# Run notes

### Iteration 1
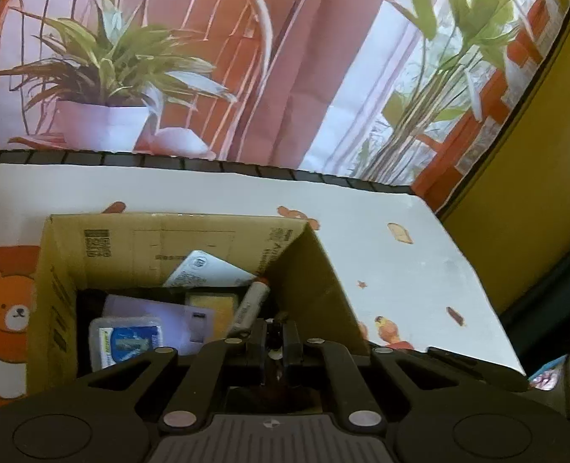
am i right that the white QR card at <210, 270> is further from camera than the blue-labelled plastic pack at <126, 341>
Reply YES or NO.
YES

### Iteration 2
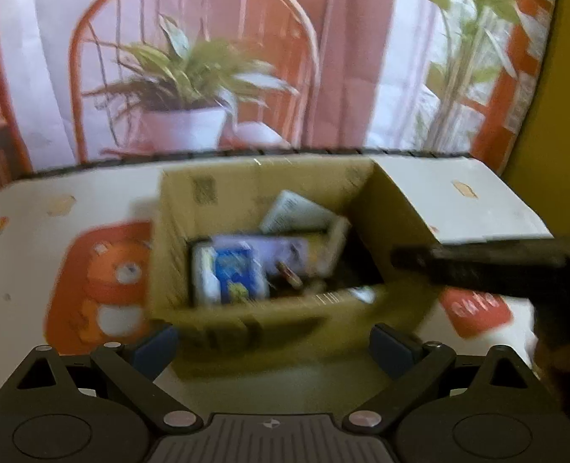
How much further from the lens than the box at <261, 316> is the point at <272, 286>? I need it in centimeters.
9.0
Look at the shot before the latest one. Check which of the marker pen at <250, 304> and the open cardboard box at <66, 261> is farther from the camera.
marker pen
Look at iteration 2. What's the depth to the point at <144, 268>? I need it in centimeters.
30.0

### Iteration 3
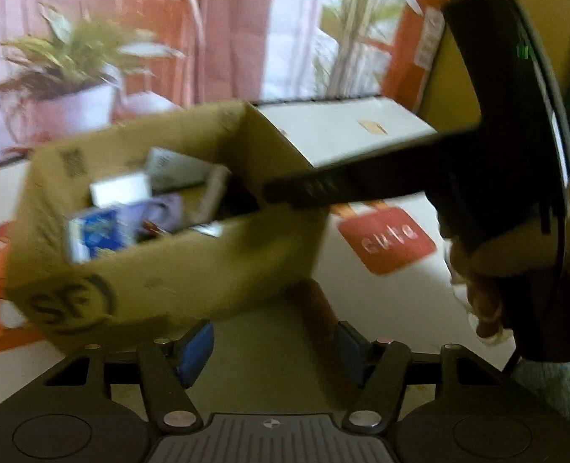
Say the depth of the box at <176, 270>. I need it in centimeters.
16.1
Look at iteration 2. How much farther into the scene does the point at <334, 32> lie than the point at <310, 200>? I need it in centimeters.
10.3

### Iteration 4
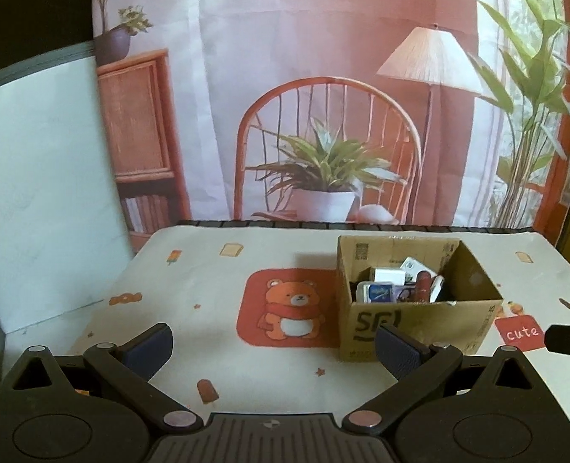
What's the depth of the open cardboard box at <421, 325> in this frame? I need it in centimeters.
32.6
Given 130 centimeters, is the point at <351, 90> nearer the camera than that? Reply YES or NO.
YES
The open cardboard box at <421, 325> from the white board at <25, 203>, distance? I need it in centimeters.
123.3
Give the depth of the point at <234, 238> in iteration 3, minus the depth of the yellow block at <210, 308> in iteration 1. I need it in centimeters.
-5.9
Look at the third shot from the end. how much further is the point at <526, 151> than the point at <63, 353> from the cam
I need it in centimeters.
32.9
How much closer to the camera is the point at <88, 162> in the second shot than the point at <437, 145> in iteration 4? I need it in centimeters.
11.8
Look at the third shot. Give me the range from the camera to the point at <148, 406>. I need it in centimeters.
6.0
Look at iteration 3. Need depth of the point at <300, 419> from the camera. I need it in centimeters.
5.8
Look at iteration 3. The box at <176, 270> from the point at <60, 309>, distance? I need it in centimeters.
7.1
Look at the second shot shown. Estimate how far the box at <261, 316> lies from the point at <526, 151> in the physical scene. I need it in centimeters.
71.6
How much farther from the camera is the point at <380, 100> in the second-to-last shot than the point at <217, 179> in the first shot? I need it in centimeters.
17.1
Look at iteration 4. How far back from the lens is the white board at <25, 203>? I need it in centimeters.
85.6
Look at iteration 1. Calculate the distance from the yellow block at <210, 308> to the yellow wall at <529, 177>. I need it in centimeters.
63.3
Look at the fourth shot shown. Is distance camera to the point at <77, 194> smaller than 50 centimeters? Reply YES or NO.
NO
